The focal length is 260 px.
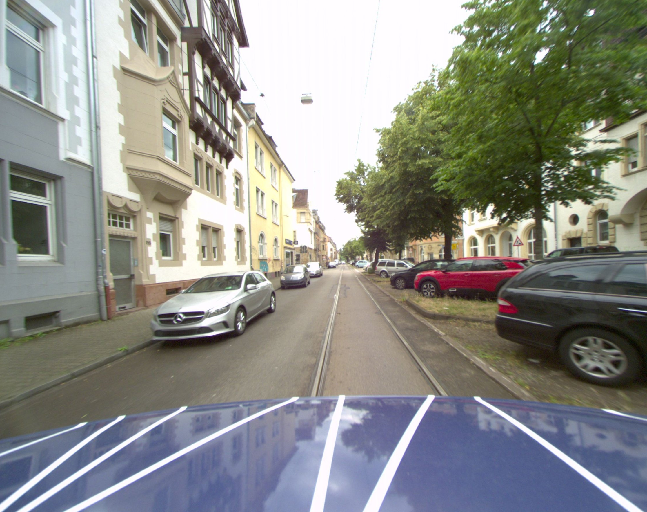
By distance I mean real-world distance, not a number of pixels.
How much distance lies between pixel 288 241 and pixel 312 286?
44.6 feet

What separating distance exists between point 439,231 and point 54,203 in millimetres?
13290

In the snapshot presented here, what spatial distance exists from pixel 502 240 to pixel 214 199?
25.3 m

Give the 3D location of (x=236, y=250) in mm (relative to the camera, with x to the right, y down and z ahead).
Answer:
(-5346, -306, 16864)

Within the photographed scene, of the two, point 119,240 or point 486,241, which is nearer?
point 119,240

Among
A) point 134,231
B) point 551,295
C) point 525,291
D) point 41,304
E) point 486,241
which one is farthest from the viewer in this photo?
point 486,241

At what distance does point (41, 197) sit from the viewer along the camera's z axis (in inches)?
294

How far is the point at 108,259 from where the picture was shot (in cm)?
841

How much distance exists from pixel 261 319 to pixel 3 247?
5.57 metres

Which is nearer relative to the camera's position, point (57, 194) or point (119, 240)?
point (57, 194)

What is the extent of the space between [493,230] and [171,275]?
88.5ft

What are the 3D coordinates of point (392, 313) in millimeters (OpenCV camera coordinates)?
(2151, 1765, 7924)

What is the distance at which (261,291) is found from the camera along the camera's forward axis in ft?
26.0

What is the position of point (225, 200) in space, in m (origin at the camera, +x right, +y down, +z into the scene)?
(-5.56, -3.16, 15.72)

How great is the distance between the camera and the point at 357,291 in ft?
45.2

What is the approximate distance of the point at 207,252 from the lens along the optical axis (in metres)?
13.8

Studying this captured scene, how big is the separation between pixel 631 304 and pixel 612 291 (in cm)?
20

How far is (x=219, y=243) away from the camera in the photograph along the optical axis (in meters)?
14.9

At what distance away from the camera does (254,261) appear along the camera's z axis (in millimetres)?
19957

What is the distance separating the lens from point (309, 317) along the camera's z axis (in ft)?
26.8

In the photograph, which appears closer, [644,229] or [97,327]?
[97,327]

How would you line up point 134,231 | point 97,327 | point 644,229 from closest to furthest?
1. point 97,327
2. point 134,231
3. point 644,229

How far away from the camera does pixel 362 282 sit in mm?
19210
